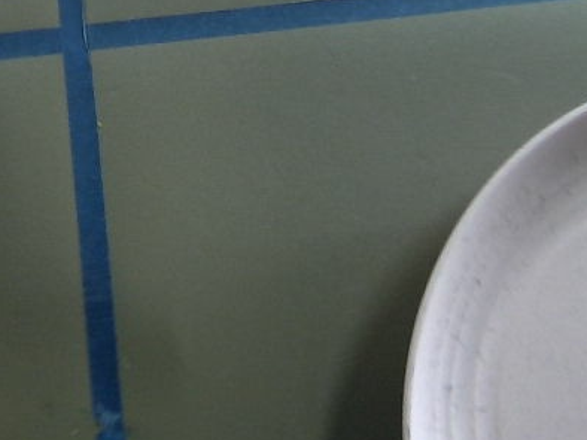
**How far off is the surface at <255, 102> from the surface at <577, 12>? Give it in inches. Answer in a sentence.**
The estimated distance from the surface at <255, 102> to the surface at <577, 12> is 5.0 inches.

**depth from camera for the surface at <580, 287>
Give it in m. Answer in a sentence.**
The estimated depth of the surface at <580, 287> from the camera is 0.246 meters.

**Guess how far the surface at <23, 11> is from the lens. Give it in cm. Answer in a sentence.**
Looking through the camera, the surface at <23, 11> is about 24.5 centimeters away.

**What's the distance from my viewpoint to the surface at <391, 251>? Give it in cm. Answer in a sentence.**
The distance from the camera to the surface at <391, 251> is 25.1 centimeters.

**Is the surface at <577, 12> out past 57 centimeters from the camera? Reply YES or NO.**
NO

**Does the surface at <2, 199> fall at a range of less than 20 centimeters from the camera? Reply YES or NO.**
NO

